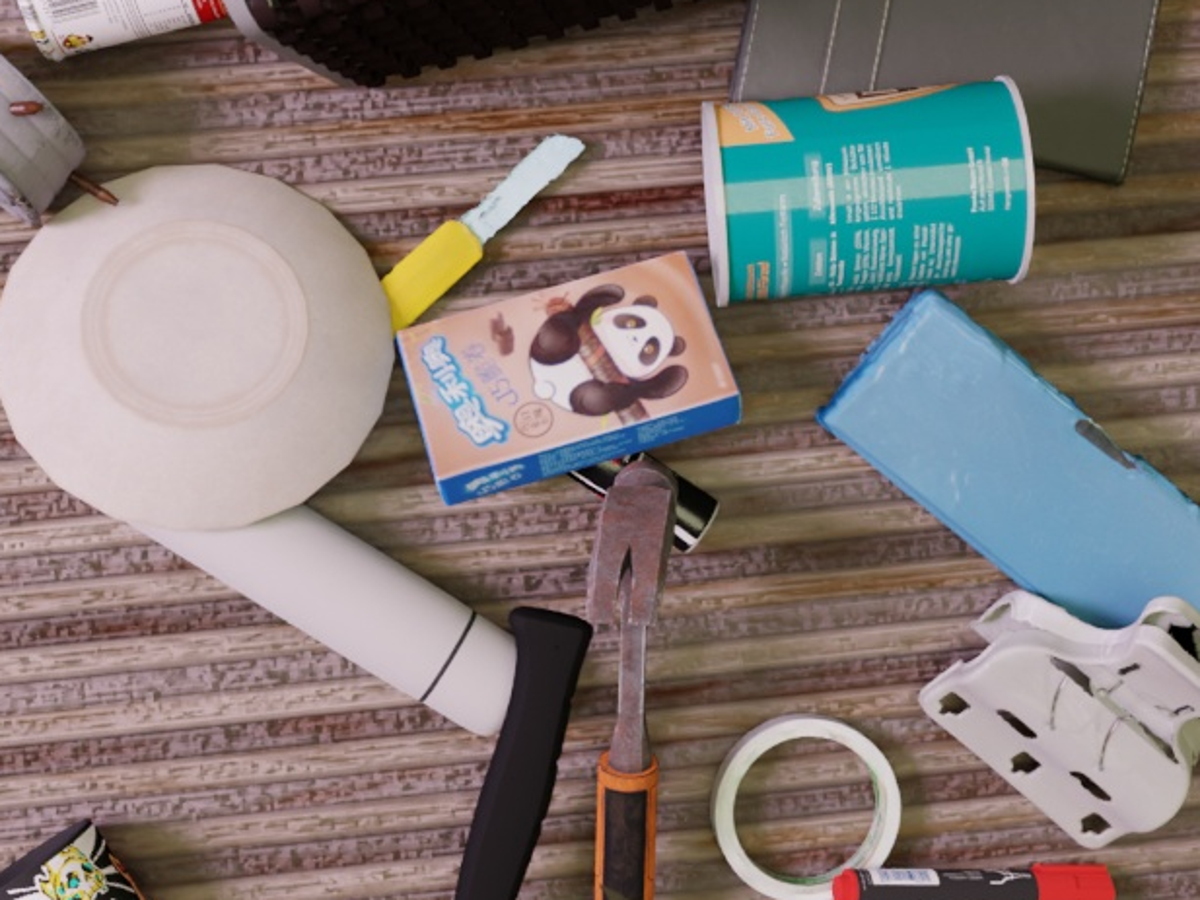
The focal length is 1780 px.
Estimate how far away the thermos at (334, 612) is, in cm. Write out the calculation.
Opposite edges: (156, 531), (492, 735)
Physical size parallel to the image plane ≈ 19.2 cm
Size in the image = √((492 − 156)² + (735 − 531)²) = 393 px
Distance from the camera = focal length × physical size / size in the image = 1780 × 19.2 / 393 = 87.0 cm
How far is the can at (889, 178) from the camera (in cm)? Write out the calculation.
Opposite edges: (705, 205), (1034, 176)
Physical size parallel to the image plane ≈ 15.9 cm
Size in the image = √((1034 − 705)² + (205 − 176)²) = 330 px
Distance from the camera = focal length × physical size / size in the image = 1780 × 15.9 / 330 = 85.8 cm
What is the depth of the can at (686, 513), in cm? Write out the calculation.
Opposite edges: (574, 470), (694, 550)
Physical size parallel to the image plane ≈ 7.2 cm
Size in the image = √((694 − 574)² + (550 − 470)²) = 144 px
Distance from the camera = focal length × physical size / size in the image = 1780 × 7.2 / 144 = 89.0 cm
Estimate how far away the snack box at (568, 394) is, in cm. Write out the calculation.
Opposite edges: (416, 418), (716, 331)
Physical size parallel to the image plane ≈ 15.3 cm
Size in the image = √((716 − 416)² + (418 − 331)²) = 312 px
Distance from the camera = focal length × physical size / size in the image = 1780 × 15.3 / 312 = 87.3 cm
